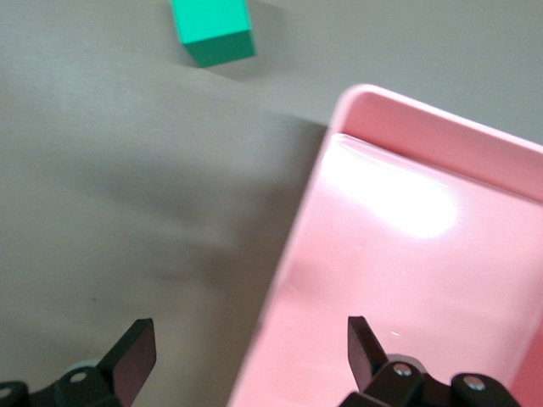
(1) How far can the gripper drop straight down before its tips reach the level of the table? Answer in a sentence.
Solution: I'd estimate 0.120 m.
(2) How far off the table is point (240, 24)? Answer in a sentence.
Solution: It's 0.049 m up.
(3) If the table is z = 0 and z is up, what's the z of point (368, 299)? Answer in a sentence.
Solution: Its height is 0.000 m.
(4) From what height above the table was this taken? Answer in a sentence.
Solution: It's 0.277 m up.
